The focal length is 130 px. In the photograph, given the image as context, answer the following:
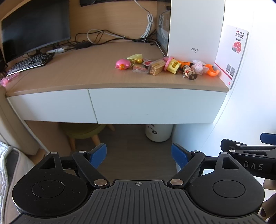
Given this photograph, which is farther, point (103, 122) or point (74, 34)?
point (74, 34)

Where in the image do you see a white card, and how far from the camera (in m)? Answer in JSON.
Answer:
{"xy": [231, 53], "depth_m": 0.319}

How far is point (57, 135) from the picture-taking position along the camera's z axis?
84.6 cm

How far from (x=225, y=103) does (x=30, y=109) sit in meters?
0.81

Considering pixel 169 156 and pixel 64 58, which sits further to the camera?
pixel 169 156

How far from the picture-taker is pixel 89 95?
1.295 ft

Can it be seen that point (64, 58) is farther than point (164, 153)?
No

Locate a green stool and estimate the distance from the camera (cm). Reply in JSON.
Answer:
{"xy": [84, 132], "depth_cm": 83.9}

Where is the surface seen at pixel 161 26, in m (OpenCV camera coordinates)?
(0.115, -0.429, 0.518)

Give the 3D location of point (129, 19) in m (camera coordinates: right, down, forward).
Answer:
(-0.055, -0.613, 0.670)

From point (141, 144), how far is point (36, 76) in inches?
38.30

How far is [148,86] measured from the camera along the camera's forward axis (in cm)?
37.4

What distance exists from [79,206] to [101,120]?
17.85 inches

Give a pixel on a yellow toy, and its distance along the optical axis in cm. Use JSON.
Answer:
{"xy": [173, 65], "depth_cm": 39.3}

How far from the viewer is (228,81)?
1.181 ft

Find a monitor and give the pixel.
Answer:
(34, 27)

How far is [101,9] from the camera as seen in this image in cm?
60.8

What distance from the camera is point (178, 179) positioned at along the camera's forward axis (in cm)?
6.1

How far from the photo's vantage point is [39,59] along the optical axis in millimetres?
546

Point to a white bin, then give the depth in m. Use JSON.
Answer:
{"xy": [159, 131], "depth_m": 1.057}

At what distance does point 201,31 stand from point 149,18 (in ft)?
1.42

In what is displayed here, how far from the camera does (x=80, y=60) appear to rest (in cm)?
53.2

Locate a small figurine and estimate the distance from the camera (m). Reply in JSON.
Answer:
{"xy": [189, 71], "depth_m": 0.379}
